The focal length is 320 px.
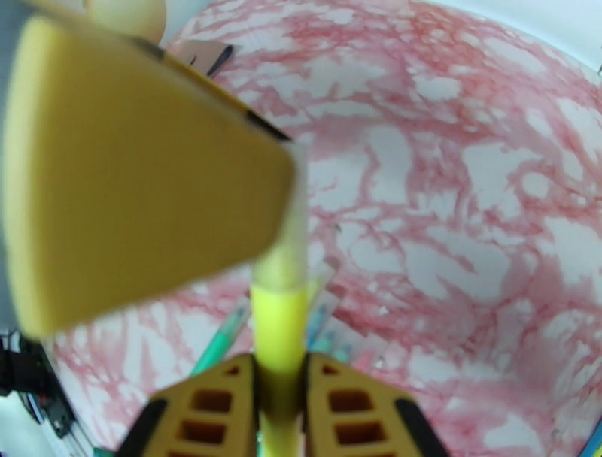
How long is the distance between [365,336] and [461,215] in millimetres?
116

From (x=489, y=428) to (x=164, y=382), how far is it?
0.27 m

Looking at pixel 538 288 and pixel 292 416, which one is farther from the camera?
pixel 538 288

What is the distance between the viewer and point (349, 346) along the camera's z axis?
0.19 metres

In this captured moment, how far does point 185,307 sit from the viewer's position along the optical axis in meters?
0.26

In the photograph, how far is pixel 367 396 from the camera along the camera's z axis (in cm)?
6.4

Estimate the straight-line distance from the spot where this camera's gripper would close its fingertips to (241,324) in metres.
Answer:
0.15

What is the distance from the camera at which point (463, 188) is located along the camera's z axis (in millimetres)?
218

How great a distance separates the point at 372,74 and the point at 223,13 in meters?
0.34

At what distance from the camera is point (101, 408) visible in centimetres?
24.9

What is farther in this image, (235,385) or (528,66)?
(528,66)

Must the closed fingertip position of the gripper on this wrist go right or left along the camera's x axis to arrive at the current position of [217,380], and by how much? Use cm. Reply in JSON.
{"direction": "left", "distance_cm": 2.0}

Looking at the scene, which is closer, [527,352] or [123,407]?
[527,352]

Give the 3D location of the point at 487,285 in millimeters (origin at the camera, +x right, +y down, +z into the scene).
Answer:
(146, 49, 185)

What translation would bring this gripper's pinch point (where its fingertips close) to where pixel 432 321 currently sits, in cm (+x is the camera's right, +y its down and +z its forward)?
(10.1, 2.4, 10.1)

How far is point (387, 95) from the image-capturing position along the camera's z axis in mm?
276

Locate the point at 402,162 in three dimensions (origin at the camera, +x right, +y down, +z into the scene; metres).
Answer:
(0.097, -0.045, 0.245)

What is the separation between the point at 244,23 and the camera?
16.60 inches

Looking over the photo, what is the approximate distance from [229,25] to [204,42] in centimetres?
6.8

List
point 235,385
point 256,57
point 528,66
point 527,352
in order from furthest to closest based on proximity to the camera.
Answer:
point 256,57 > point 528,66 > point 527,352 > point 235,385

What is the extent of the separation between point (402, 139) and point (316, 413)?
0.799 ft

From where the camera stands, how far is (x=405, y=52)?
0.29 metres

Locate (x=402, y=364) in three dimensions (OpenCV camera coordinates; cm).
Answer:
(8.2, 10.2, 18.7)

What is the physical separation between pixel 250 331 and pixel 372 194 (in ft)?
0.47

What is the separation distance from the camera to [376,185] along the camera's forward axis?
0.807 ft

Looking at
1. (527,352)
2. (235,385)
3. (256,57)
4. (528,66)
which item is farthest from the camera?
(256,57)

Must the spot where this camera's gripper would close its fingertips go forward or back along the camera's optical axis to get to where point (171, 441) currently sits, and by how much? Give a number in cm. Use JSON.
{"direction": "back", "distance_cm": 4.3}
